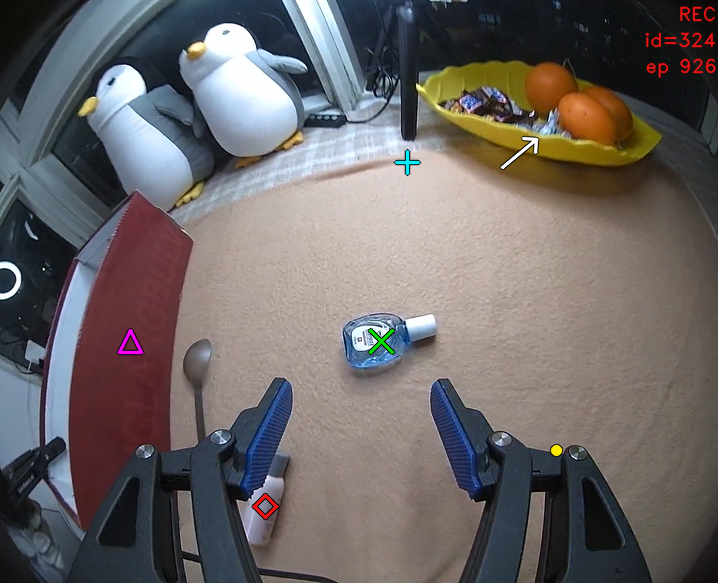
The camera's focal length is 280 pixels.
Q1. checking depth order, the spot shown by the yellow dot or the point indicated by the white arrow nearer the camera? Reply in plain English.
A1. The spot shown by the yellow dot, by the look of it.

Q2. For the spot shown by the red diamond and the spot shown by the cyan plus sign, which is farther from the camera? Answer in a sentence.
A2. The spot shown by the cyan plus sign sits farther back.

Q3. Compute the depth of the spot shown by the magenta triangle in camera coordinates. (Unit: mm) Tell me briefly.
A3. About 176mm.

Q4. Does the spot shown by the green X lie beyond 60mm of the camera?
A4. Yep.

